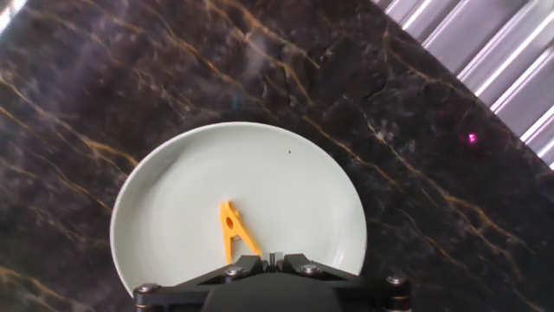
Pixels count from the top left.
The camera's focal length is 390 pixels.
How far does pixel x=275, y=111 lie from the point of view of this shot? 12.0 inches
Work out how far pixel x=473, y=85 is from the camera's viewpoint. 12.1 inches
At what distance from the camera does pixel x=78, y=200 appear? 12.6 inches
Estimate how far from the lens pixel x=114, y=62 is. 11.5 inches
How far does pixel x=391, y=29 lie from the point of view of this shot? 11.5 inches
